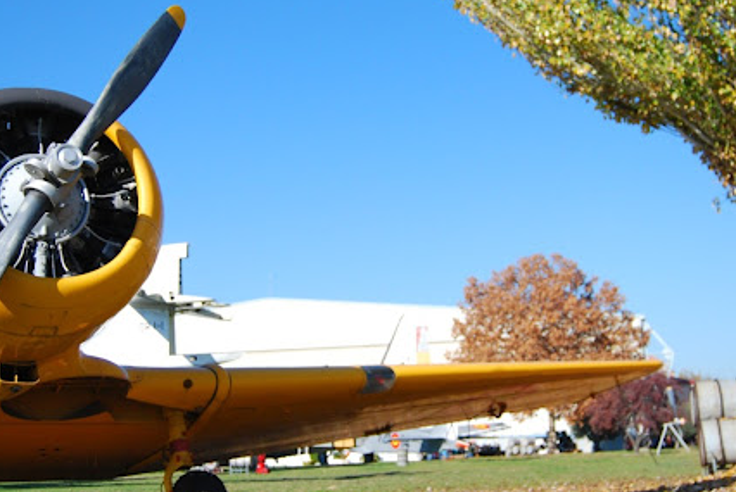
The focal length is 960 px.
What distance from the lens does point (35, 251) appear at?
6185 mm

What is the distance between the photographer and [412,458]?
3948 cm

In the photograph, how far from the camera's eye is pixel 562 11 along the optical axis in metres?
13.3

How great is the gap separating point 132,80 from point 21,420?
2.69 m

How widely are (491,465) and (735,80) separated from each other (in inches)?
682

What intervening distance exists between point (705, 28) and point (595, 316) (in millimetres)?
39594

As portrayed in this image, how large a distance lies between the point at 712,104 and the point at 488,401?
221 inches

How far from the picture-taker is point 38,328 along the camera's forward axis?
617cm

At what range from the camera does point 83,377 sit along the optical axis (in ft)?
22.7

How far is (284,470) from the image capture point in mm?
32535

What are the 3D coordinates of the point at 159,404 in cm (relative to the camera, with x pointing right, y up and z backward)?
(-162, -124, -755)

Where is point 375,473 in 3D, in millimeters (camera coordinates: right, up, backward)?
(197, -5813, -24795)

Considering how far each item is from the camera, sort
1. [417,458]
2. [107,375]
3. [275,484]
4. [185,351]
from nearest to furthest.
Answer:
1. [107,375]
2. [275,484]
3. [417,458]
4. [185,351]

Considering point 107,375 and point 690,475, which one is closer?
point 107,375

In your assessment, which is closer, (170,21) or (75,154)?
(75,154)

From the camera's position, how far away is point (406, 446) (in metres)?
34.9

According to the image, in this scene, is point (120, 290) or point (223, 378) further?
point (223, 378)

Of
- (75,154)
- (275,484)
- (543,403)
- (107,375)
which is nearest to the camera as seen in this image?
(75,154)

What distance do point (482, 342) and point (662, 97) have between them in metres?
39.1

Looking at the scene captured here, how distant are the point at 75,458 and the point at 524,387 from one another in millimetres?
4340

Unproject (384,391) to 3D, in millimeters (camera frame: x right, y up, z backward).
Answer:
(144, -1279, -8546)

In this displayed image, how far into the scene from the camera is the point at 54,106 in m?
6.45

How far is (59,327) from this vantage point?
6224 millimetres
